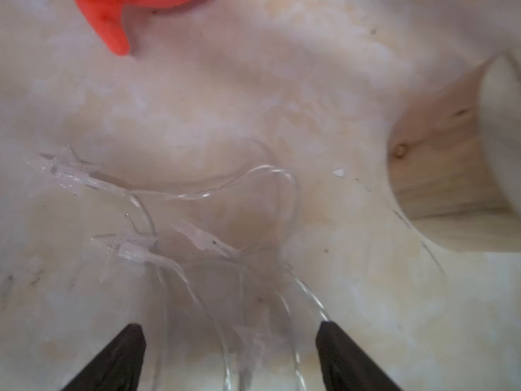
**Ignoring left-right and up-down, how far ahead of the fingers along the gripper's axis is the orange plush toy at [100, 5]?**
The gripper's remaining advance to be level with the orange plush toy at [100, 5] is 7.2 centimetres.

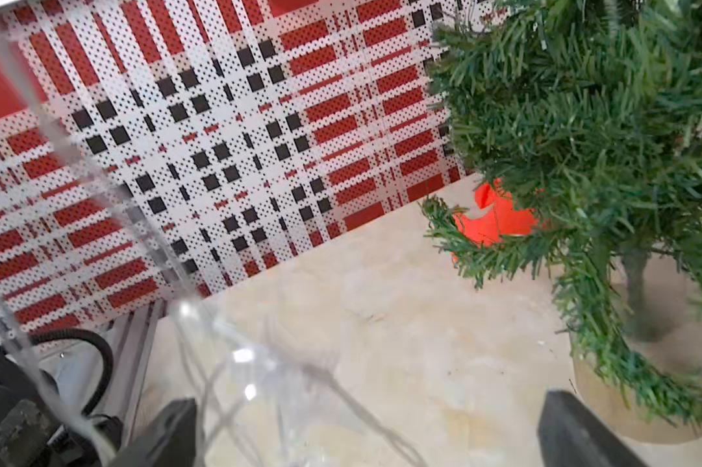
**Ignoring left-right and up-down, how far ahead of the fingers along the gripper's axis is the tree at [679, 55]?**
The gripper's remaining advance to be level with the tree at [679, 55] is 11.6 centimetres.

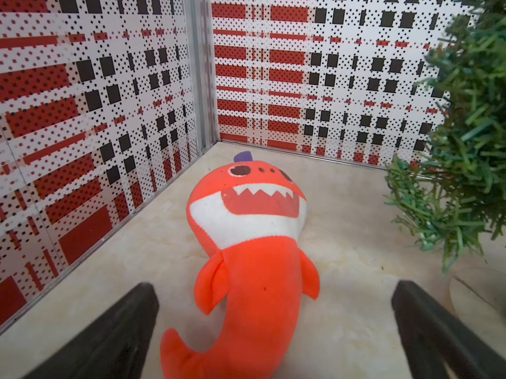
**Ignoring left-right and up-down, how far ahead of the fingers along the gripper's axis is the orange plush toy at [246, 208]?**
The gripper's remaining advance to be level with the orange plush toy at [246, 208] is 11.9 centimetres.

